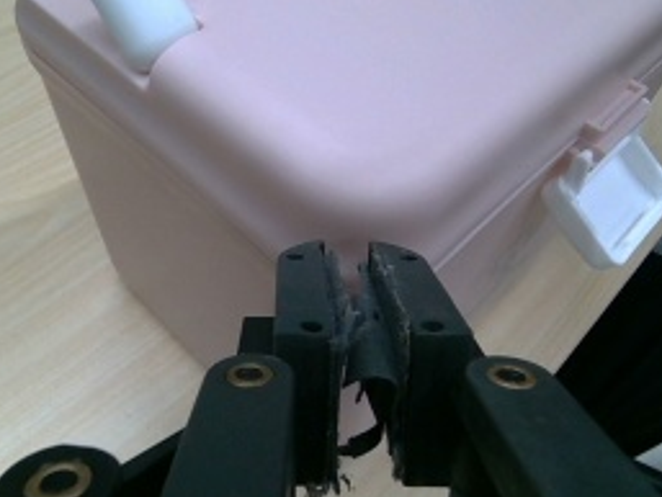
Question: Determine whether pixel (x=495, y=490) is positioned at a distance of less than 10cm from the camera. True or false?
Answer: True.

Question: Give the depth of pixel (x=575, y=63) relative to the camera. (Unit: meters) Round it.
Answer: About 0.15m.

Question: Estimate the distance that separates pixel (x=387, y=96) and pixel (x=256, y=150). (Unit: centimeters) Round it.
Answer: About 3cm.

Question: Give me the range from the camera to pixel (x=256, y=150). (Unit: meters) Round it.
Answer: About 0.12m.

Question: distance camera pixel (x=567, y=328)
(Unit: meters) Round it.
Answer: About 0.27m.

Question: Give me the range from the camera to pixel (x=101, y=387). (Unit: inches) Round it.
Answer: About 9in.

